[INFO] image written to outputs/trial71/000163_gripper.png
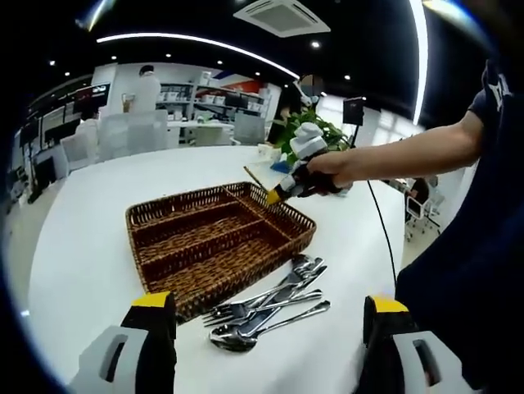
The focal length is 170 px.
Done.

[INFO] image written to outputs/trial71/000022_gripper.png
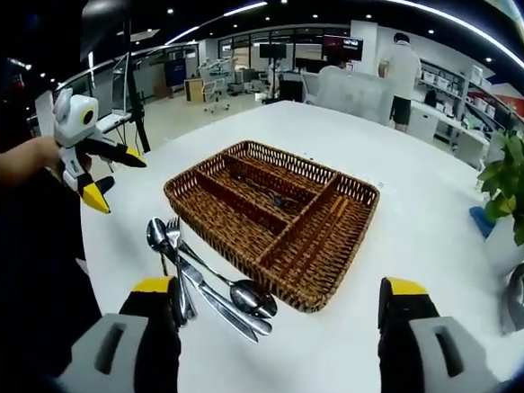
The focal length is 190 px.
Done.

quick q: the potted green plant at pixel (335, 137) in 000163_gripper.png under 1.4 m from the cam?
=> yes
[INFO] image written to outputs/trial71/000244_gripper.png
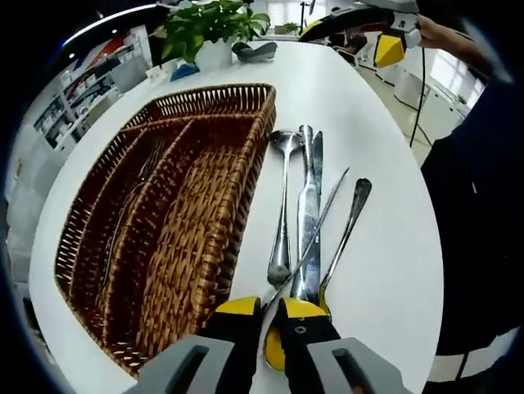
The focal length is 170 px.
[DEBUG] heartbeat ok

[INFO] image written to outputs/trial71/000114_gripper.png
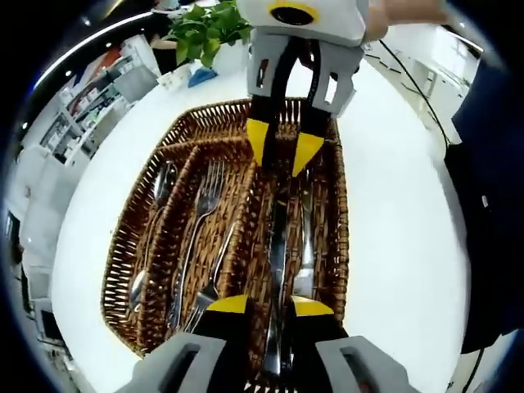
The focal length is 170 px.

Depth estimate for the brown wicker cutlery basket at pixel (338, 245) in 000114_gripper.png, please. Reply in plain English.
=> The range from the camera to the brown wicker cutlery basket at pixel (338, 245) in 000114_gripper.png is 0.12 m.
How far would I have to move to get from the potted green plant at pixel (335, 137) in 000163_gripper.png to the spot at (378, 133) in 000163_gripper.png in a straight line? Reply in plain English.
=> The distance from the potted green plant at pixel (335, 137) in 000163_gripper.png to the spot at (378, 133) in 000163_gripper.png is 4.94 m.
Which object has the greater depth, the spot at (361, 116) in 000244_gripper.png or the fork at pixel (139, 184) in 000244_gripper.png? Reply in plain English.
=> Looking at the spot at (361, 116) in 000244_gripper.png and the fork at pixel (139, 184) in 000244_gripper.png, the one further back is the spot at (361, 116) in 000244_gripper.png.
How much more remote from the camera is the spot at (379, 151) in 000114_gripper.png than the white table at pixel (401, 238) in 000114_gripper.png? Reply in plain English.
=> The spot at (379, 151) in 000114_gripper.png is more remote from the camera than the white table at pixel (401, 238) in 000114_gripper.png by 0.06 m.
